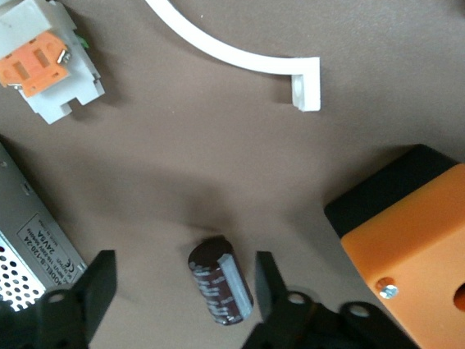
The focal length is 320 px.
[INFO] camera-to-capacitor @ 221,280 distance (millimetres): 179
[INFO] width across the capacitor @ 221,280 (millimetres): 26
